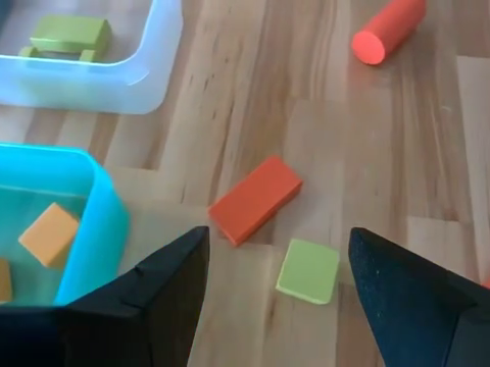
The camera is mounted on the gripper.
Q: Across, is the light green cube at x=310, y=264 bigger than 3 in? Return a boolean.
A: False
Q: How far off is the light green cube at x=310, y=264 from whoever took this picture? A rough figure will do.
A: 7 in.
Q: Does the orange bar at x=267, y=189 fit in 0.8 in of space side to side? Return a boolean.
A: False
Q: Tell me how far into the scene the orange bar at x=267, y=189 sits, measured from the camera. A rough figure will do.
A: 9 in.
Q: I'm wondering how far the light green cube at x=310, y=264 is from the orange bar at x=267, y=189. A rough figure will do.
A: 2 in.
